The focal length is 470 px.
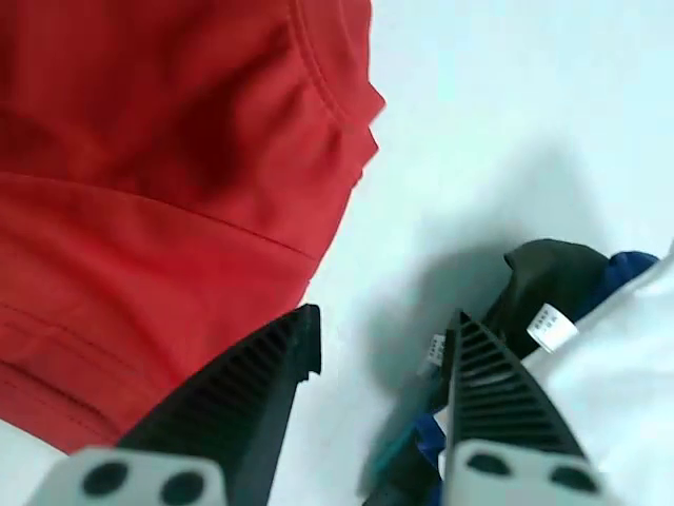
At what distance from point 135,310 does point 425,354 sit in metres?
0.13

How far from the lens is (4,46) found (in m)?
0.17

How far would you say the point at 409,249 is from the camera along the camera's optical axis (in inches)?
9.08

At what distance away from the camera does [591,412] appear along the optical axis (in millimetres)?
173

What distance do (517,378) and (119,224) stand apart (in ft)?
0.50

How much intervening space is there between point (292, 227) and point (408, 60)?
102mm

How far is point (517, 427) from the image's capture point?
84 mm

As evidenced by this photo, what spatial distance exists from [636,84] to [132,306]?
314 mm

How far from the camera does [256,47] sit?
202 mm

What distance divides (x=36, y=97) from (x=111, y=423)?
0.12 meters

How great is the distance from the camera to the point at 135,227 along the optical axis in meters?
0.18

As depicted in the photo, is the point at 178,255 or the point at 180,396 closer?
the point at 180,396

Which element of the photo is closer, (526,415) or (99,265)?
(526,415)

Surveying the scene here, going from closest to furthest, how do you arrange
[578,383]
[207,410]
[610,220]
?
[207,410] → [578,383] → [610,220]

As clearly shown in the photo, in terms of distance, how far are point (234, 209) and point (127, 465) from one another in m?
0.13

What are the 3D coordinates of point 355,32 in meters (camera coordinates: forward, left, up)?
(0.218, -0.004, 0.101)

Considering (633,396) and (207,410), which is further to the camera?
(633,396)

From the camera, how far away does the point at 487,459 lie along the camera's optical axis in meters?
0.07

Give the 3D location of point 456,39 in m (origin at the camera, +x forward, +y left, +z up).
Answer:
(0.244, -0.056, 0.109)

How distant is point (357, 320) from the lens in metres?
0.22

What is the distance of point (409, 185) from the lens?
23.1 centimetres

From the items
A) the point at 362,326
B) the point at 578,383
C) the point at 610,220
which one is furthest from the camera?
the point at 610,220

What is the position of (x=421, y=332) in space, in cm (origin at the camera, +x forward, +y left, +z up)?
(23.2, -3.6, -3.9)
